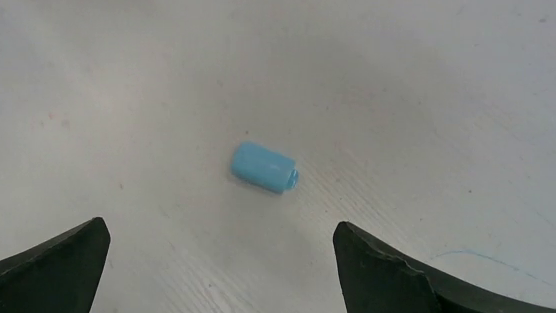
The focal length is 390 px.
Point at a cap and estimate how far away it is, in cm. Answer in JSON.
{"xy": [265, 166], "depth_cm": 26.0}
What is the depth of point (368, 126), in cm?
27.0
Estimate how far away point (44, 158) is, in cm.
30.0
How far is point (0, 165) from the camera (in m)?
0.30
